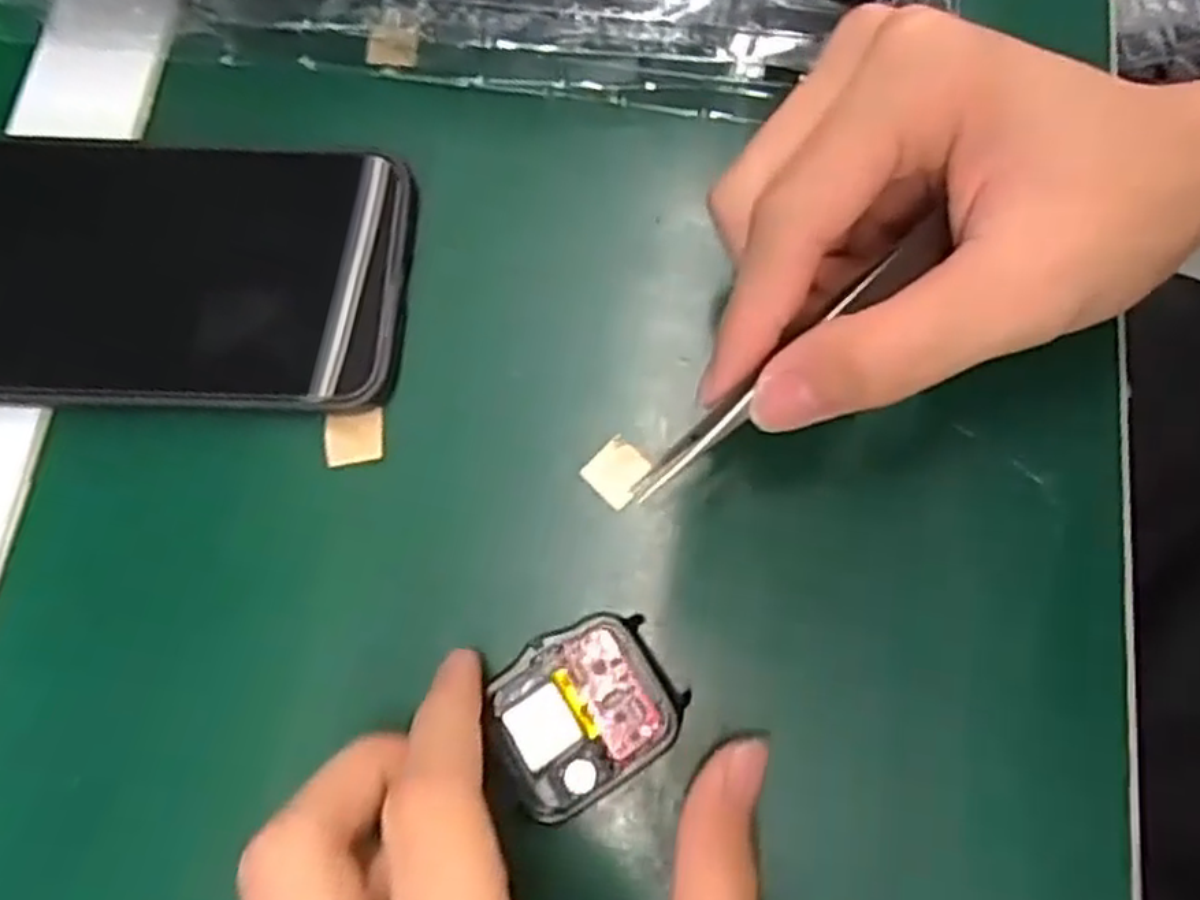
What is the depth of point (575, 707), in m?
0.229
